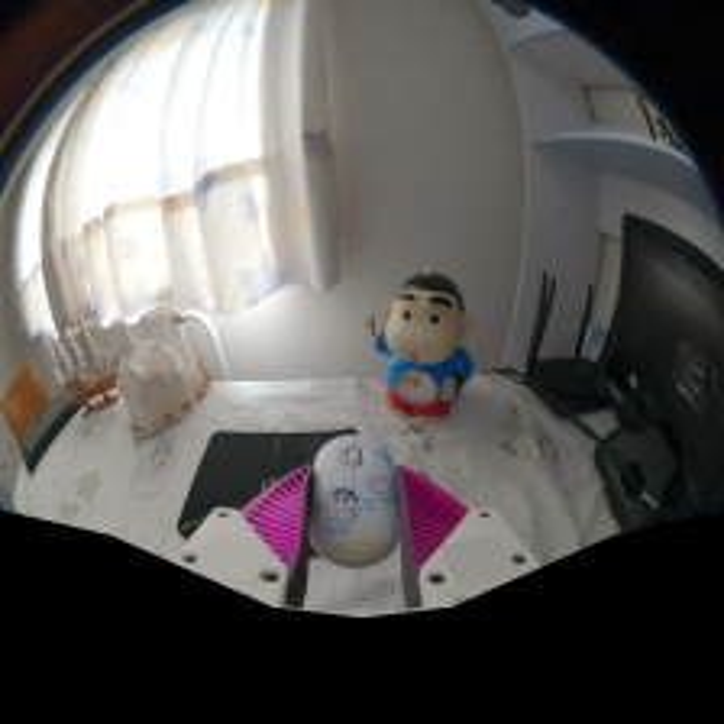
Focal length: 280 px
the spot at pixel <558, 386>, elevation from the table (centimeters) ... 3
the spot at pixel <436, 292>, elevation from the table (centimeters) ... 21
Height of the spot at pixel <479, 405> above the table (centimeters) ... 0
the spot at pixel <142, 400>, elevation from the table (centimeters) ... 7
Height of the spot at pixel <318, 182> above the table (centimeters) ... 37
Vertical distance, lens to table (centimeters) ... 33
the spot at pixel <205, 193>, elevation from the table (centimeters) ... 39
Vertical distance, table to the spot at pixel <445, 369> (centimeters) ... 10
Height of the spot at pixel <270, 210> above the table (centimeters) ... 32
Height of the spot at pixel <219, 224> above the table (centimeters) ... 31
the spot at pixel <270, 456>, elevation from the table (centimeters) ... 0
